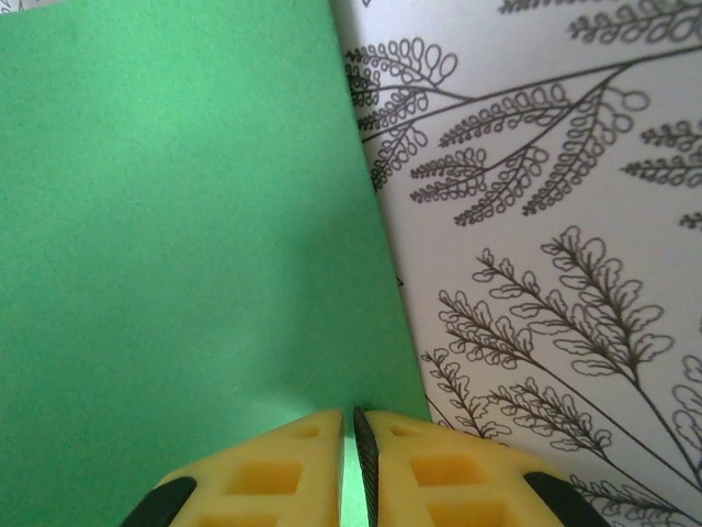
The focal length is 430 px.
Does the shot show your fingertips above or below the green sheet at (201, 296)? Below.
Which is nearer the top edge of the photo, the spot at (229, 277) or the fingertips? The spot at (229, 277).
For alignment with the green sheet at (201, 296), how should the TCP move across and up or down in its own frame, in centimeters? Left 3.2 cm; up 2.9 cm.
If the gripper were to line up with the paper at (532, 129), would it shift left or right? Right.
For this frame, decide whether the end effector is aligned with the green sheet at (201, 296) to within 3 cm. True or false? False.
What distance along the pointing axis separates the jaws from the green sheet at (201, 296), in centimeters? 0.5 cm.
